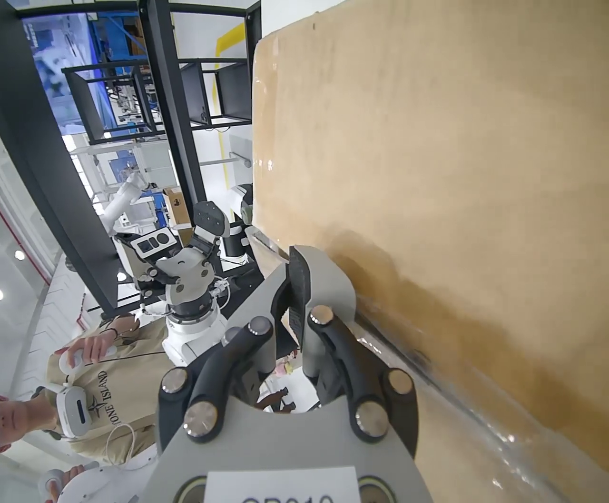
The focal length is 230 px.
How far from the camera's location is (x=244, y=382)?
0.072 metres

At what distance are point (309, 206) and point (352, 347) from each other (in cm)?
8.4

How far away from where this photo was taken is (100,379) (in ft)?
2.454

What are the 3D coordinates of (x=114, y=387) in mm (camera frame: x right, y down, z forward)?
(-600, 453, 750)

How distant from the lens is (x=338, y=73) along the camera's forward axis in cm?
9.3

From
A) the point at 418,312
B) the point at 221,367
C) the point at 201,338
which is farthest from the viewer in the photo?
the point at 201,338

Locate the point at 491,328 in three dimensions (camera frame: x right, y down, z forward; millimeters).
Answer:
(64, 25, 71)

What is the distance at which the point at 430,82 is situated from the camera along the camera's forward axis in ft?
0.214

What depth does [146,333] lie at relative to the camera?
0.850 m

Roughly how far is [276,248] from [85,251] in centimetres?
65.9

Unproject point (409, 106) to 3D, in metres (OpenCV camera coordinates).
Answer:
(0.038, -0.048, 0.073)

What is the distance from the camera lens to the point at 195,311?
33.6 centimetres

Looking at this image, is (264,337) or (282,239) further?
(282,239)

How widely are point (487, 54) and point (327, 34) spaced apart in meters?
0.068

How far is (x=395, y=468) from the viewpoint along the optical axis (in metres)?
0.047

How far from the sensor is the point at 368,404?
5.5 centimetres

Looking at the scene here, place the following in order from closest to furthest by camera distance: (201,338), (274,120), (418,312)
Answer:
(418,312), (274,120), (201,338)

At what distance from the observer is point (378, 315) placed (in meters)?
0.108

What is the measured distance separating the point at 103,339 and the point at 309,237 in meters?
0.916

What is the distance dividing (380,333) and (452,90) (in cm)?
9.5

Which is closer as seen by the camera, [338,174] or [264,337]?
[264,337]

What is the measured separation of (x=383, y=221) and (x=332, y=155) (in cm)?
4.1
